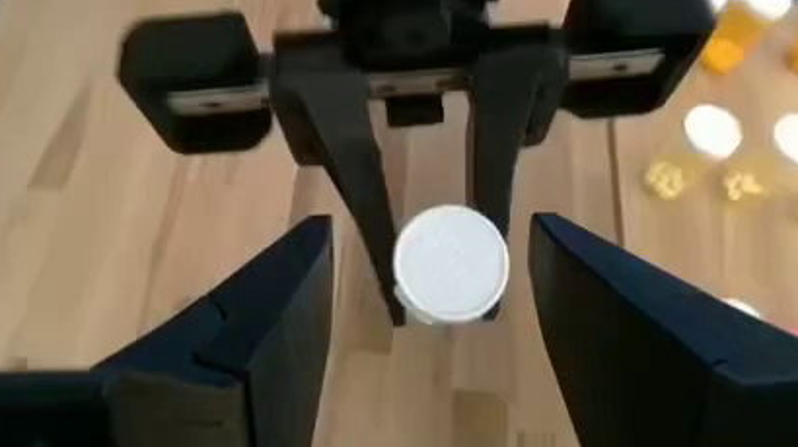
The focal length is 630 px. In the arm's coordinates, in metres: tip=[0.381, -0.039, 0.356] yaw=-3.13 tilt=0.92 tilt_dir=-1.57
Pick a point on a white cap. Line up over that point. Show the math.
White cap: at (450, 263)
Going straight down, the gripper lands at: (427, 302)
Offset right in the image ≈ 0.005 m
Offset up in the image ≈ 0.009 m
Image right, in the arm's axes = (cos(yaw), sin(yaw)) = (cos(-3.13), sin(-3.13)) = (-1.000, -0.012)
Image up, in the arm's axes = (-sin(yaw), cos(yaw)) = (0.012, -1.000)
Move = offset right × image right + offset up × image up = 0.005 × (-1.000, -0.012) + 0.009 × (0.012, -1.000) = (-0.005, -0.009) m
Goal = tip + move = (0.381, -0.039) + (-0.005, -0.009) = (0.376, -0.048) m
Length of the move = √((-0.005)² + (-0.009)²) = 0.010 m
Lined up to begin with (within 0.02 m)? 0.010 < 0.02, so yes
